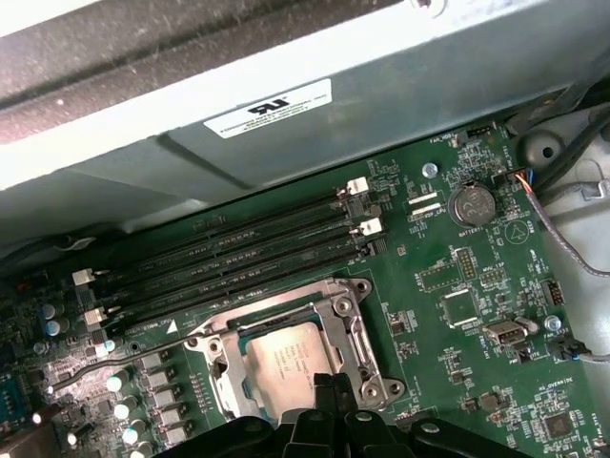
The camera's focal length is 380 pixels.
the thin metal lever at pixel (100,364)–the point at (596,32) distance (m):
0.25
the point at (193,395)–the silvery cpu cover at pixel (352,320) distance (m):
0.09
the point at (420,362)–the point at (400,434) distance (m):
0.10
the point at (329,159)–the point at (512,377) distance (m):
0.15
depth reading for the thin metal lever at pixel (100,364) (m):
0.20
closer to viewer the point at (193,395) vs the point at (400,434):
point at (400,434)
